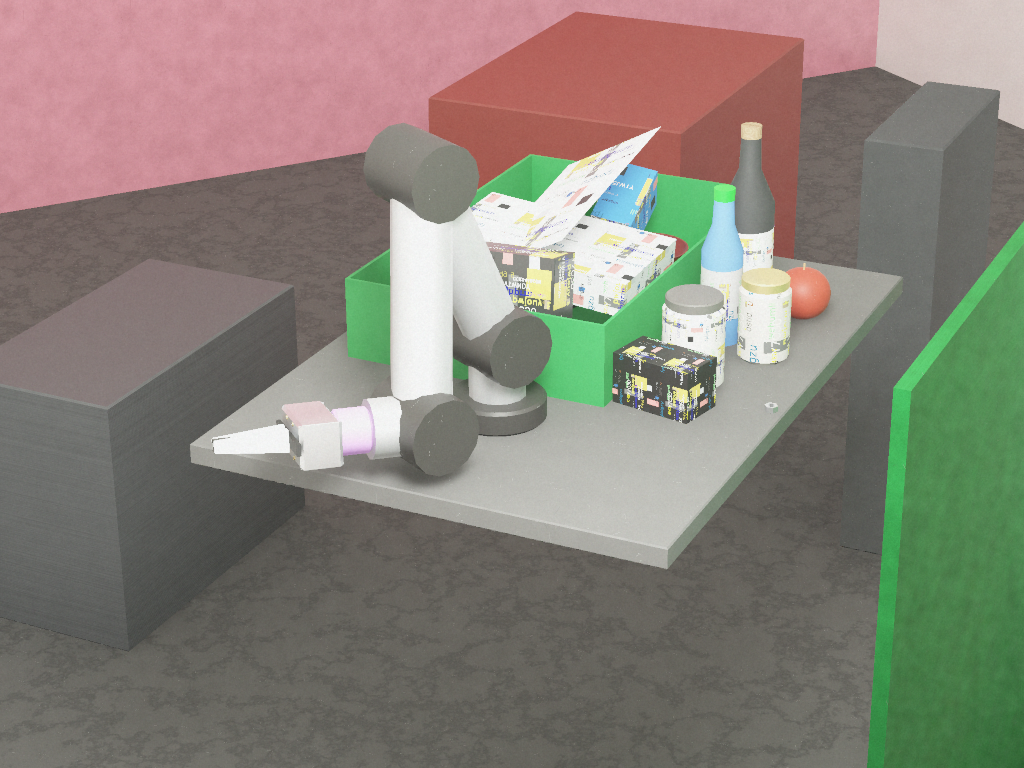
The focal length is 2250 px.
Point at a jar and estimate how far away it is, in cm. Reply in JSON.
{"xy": [764, 316], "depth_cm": 313.3}
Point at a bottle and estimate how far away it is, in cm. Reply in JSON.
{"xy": [724, 257], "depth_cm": 317.5}
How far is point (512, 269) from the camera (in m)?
3.144
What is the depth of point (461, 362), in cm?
300.1
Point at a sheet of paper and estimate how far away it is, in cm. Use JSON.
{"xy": [579, 191], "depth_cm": 332.2}
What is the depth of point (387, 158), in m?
2.783
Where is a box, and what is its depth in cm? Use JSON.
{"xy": [664, 379], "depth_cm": 299.4}
